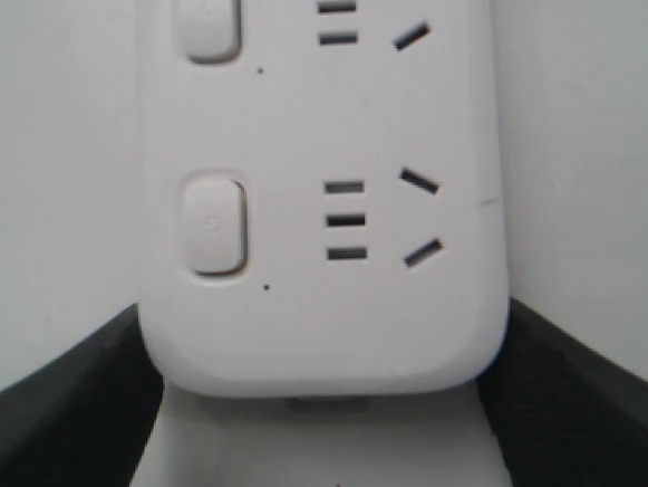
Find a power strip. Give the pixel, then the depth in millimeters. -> (331, 309), 96 mm
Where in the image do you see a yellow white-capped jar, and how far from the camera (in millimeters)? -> I can't find the yellow white-capped jar in this picture.
